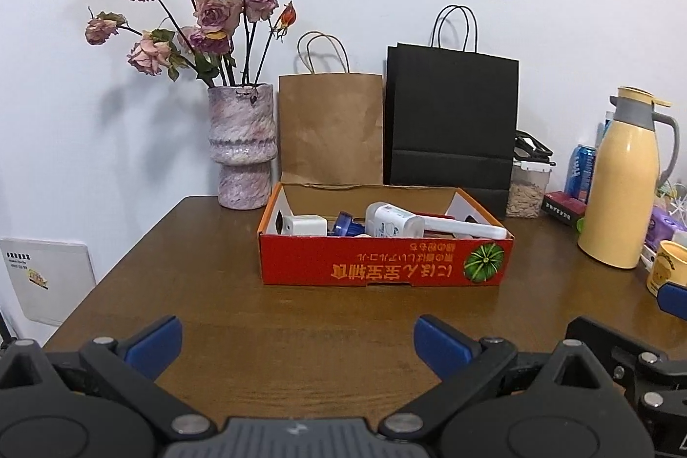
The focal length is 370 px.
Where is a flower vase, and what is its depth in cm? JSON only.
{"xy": [242, 136], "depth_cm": 63.2}
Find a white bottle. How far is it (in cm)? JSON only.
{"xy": [386, 220], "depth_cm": 50.4}
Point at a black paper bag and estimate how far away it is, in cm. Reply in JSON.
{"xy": [451, 104], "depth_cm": 59.6}
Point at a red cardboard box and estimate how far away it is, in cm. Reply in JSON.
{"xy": [294, 260], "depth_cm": 43.3}
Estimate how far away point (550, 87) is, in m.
0.649
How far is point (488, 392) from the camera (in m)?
0.073
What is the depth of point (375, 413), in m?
0.266
